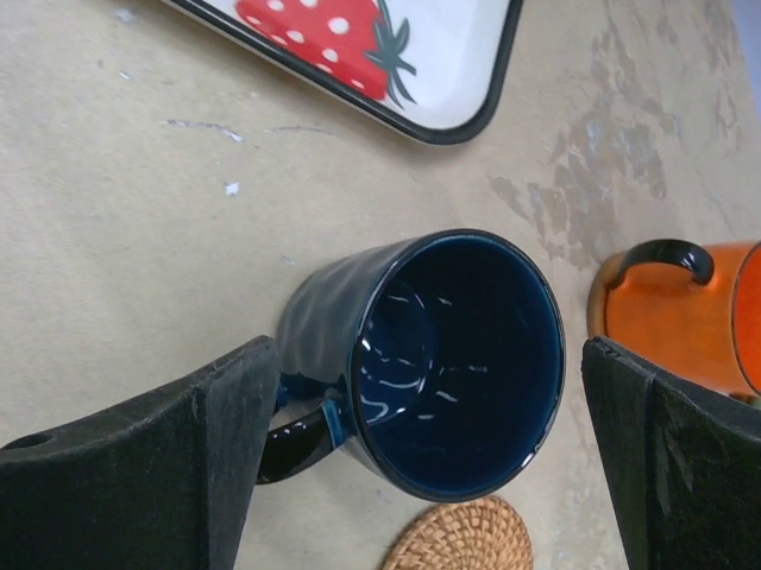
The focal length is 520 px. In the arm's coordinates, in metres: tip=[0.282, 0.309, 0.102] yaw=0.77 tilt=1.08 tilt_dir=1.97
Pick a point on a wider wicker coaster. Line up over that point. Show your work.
Wider wicker coaster: pixel (469, 534)
Spot straight below the gripper: (311, 339)
Offset right in the picture ≈ 0.087 m
Offset up in the picture ≈ -0.103 m
Picture right, in the arm's axes = (cos(yaw), sin(yaw)) = (cos(0.77), sin(0.77)) = (0.718, 0.696)
Picture up, in the arm's axes = (-sin(yaw), cos(yaw)) = (-0.696, 0.718)
Move = offset right * picture right + offset up * picture up = 0.087 * (0.718, 0.696) + (-0.103) * (-0.696, 0.718) = (0.134, -0.013) m
Target = tip + move = (0.282, 0.309) + (0.134, -0.013) = (0.416, 0.296) m
Length of the move = sqrt(0.134^2 + (-0.013)^2) = 0.135 m
Lined up to begin with (within 0.02 m)? 0.135 >= 0.02, so no
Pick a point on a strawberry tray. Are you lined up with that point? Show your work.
Strawberry tray: pixel (409, 56)
Spot straight below the gripper: (311, 339)
Offset right in the picture ≈ 0.045 m
Offset up in the picture ≈ 0.138 m
Picture right, in the arm's axes = (cos(yaw), sin(yaw)) = (cos(0.77), sin(0.77)) = (0.718, 0.696)
Picture up, in the arm's axes = (-sin(yaw), cos(yaw)) = (-0.696, 0.718)
Move = offset right * picture right + offset up * picture up = 0.045 * (0.718, 0.696) + 0.138 * (-0.696, 0.718) = (-0.064, 0.130) m
Target = tip + move = (0.282, 0.309) + (-0.064, 0.130) = (0.218, 0.439) m
Length of the move = sqrt((-0.064)^2 + 0.130^2) = 0.145 m
Lined up (within 0.02 m)? 0.145 >= 0.02, so no
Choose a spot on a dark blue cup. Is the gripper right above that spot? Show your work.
Dark blue cup: pixel (420, 329)
Spot straight below the gripper: (311, 339)
Offset right in the picture ≈ 0.044 m
Offset up in the picture ≈ 0.005 m
Picture right, in the arm's axes = (cos(yaw), sin(yaw)) = (cos(0.77), sin(0.77)) = (0.718, 0.696)
Picture up, in the arm's axes = (-sin(yaw), cos(yaw)) = (-0.696, 0.718)
Move = offset right * picture right + offset up * picture up = 0.044 * (0.718, 0.696) + 0.005 * (-0.696, 0.718) = (0.028, 0.034) m
Target = tip + move = (0.282, 0.309) + (0.028, 0.034) = (0.310, 0.343) m
Length of the move = sqrt(0.028^2 + 0.034^2) = 0.044 m
Lined up (within 0.02 m)? 0.044 >= 0.02, so no
